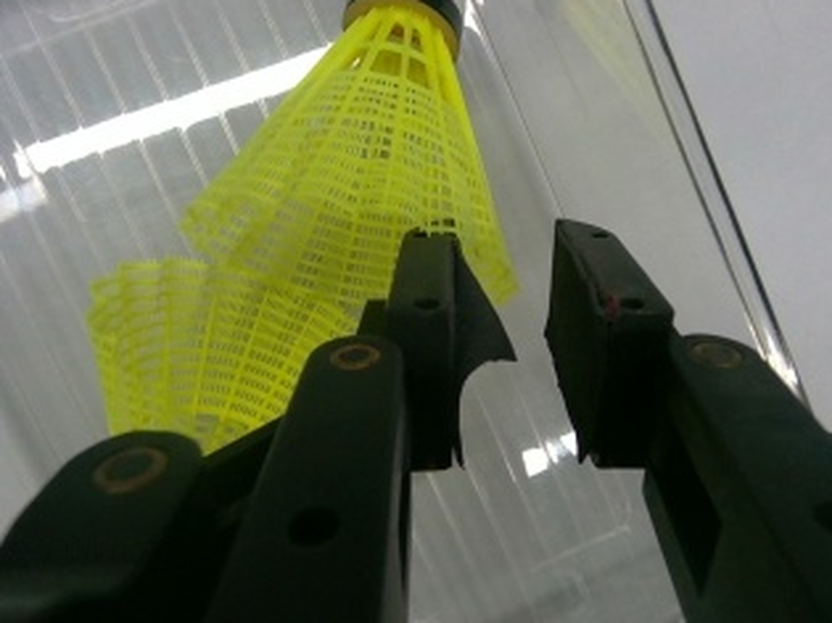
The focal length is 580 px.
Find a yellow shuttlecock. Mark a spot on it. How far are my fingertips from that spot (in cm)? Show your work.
Where the fingertips would meet: at (501, 281), depth: about 10.8 cm
Yellow shuttlecock: at (357, 167), depth: about 10.9 cm
Forward = object depth - fingertip depth = 10.9 - 10.8 = 0.1 cm
Right of the fingertips: about -2.7 cm
Down from the fingertips: about -2.2 cm
Distance = sqrt(forward^2 + right^2 + down^2) = sqrt(0.1^2 + (-2.7)^2 + (-2.2)^2) = 3.5 cm
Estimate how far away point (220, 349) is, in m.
0.12
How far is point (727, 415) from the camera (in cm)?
6.7
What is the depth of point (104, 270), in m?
0.14
